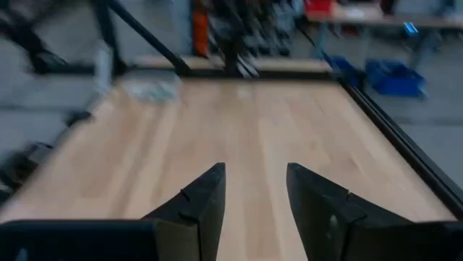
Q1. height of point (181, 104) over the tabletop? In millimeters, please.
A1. about 0 millimetres

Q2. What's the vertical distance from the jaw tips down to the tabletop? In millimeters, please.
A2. about 245 millimetres

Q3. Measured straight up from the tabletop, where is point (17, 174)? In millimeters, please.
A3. about 17 millimetres

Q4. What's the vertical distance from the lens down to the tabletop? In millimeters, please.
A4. about 326 millimetres

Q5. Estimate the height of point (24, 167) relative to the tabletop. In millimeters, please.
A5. about 18 millimetres

